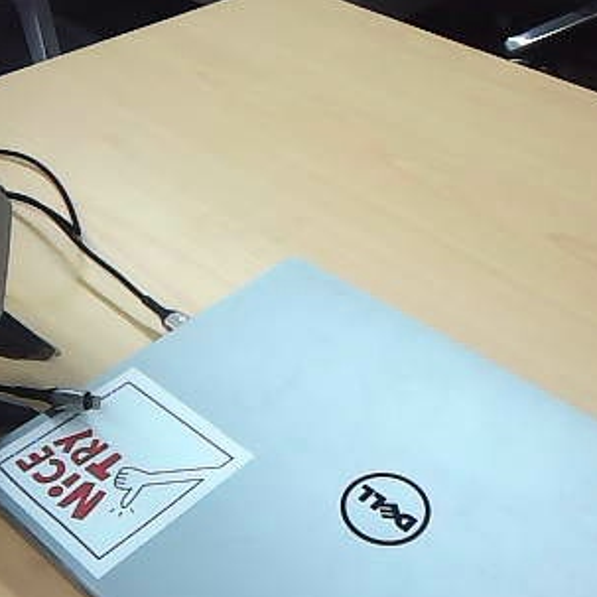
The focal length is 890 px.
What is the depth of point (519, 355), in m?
0.513
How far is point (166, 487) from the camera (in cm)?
40.7
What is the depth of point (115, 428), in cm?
43.3
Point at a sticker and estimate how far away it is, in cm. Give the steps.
Position in the image: (113, 471)
Opposite edges: (34, 526), (188, 407)
Apparent span = √((188 - 34)² + (526 - 407)²) = 195 px
Physical span ≈ 9.2 cm
Distance from the camera = focal length · physical span / apparent span = 890 · 9.2 / 195 = 42.0 cm
